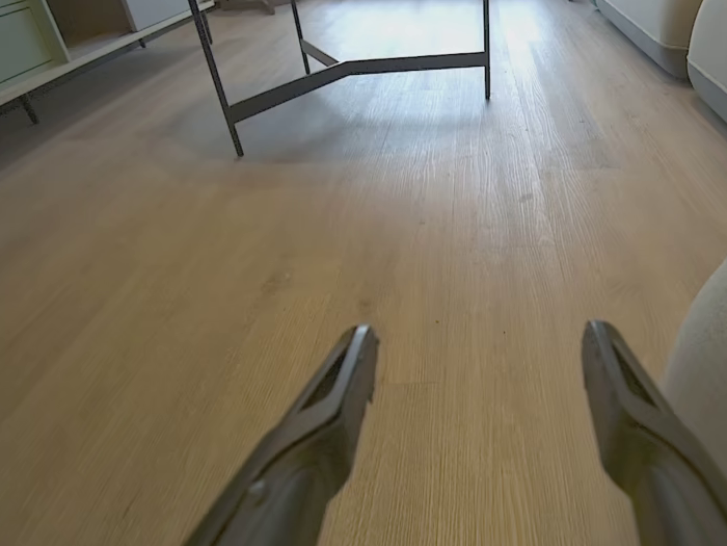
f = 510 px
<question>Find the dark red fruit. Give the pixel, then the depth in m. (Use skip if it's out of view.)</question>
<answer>skip</answer>
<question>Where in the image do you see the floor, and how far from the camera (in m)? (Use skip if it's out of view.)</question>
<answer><120, 297>, 0.91 meters</answer>
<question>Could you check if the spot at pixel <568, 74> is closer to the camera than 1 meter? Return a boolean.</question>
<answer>False</answer>
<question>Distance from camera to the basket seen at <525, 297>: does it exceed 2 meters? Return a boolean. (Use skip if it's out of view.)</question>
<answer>skip</answer>
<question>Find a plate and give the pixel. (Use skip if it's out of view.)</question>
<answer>skip</answer>
